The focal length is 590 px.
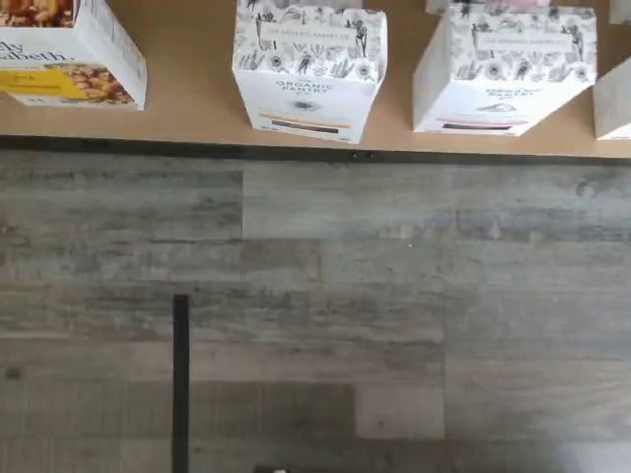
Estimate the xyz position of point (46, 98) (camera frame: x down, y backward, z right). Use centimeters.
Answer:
(-15.4, -61.9, -28.6)

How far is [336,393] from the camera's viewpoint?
709 mm

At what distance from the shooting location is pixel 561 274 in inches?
28.58

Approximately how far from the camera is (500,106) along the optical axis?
55.1 centimetres

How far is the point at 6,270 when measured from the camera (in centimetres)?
71.5

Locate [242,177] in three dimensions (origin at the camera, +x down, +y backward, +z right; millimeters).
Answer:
(-85, -729, -101)

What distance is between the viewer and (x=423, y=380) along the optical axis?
711 mm

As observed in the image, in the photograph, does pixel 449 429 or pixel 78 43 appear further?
pixel 449 429

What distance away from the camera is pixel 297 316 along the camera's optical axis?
0.716 meters

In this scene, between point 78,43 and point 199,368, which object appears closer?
point 78,43

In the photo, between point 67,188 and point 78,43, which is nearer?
point 78,43

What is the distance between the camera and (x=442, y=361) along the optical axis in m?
0.714

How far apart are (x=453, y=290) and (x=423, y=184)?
134 millimetres

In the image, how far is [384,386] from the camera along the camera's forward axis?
710 millimetres

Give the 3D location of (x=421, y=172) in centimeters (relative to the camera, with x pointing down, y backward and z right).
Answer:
(-9.2, -73.4, 12.1)

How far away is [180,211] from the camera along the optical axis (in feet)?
2.376

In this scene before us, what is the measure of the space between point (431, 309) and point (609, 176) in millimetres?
276

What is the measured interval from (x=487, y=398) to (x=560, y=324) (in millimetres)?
126

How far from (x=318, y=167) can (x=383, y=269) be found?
5.87 inches

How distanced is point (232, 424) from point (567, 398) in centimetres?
40.0

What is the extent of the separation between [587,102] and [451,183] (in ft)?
0.567
